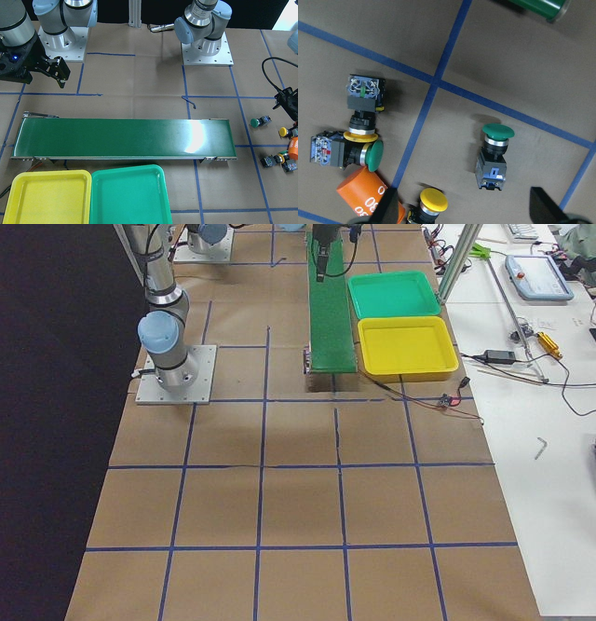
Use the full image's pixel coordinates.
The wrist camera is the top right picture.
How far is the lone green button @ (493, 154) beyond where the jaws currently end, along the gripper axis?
3.9 in.
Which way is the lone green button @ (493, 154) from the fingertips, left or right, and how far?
1.7 in right.
